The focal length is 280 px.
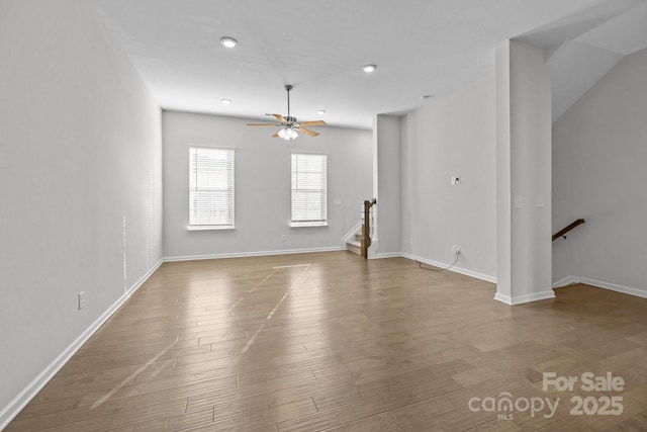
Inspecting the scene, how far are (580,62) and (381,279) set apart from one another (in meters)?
3.79

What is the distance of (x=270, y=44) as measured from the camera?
322 cm

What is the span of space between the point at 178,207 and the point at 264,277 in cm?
274

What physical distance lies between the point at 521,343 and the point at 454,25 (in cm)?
310

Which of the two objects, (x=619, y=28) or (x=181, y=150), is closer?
(x=619, y=28)

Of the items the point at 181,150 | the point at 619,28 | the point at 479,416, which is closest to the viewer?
the point at 479,416

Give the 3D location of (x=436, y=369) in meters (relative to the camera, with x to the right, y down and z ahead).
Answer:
(0.77, 1.06, 1.93)

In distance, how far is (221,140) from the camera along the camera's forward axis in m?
6.05

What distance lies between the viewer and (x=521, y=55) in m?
3.22

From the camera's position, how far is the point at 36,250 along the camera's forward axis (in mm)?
1764

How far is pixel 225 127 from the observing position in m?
6.08

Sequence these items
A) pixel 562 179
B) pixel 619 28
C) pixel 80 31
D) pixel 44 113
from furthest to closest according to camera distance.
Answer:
1. pixel 562 179
2. pixel 619 28
3. pixel 80 31
4. pixel 44 113

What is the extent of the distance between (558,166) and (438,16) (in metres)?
3.09

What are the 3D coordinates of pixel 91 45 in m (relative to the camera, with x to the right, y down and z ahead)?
(-2.09, -1.54, 2.53)

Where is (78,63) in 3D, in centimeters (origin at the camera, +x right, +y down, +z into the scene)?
(-199, -124, 228)

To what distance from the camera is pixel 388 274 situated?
4582 millimetres

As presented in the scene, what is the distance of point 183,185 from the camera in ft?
19.1

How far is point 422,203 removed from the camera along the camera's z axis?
5.59 metres

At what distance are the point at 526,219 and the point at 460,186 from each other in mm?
1509

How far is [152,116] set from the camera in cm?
479

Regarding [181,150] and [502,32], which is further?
[181,150]

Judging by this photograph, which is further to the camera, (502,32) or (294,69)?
(294,69)

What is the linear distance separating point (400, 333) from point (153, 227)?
438 centimetres
